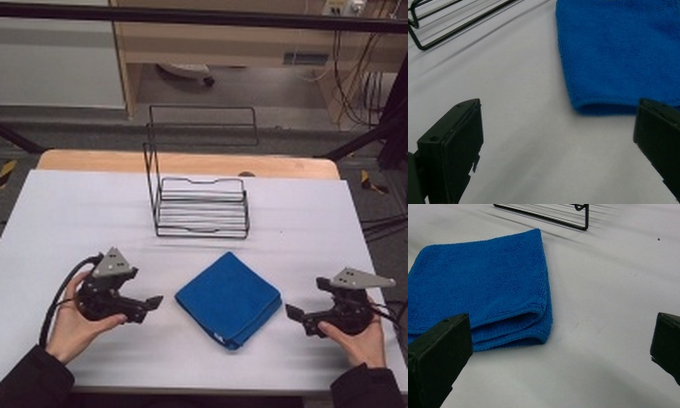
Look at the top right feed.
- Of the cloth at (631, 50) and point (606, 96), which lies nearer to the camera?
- Point (606, 96).
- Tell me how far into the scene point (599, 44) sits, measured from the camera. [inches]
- About 8.6 inches.
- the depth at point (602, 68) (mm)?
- About 199 millimetres.
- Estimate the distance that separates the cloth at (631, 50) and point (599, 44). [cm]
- About 3.4 centimetres.
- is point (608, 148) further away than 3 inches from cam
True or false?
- True.
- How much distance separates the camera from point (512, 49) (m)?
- About 0.217 metres.
